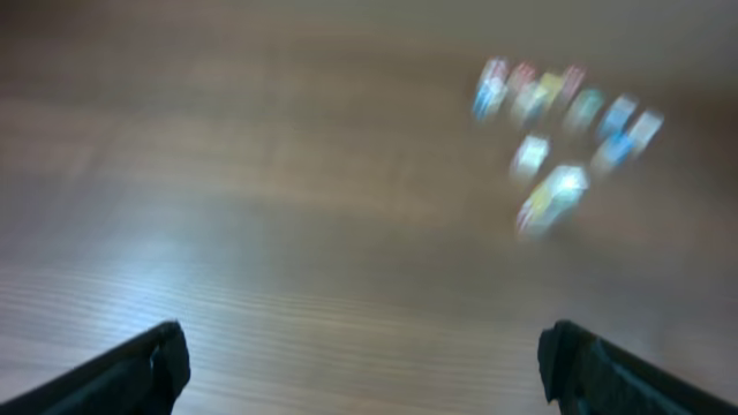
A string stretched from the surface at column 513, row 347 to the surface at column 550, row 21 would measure 0.547 metres.
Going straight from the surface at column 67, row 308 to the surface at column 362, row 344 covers 0.289 metres.
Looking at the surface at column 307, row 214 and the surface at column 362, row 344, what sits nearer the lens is the surface at column 362, row 344.
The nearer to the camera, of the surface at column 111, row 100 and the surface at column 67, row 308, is the surface at column 67, row 308.
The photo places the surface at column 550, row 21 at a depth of 0.634 metres.
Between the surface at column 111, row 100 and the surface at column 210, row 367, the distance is 0.386 metres.
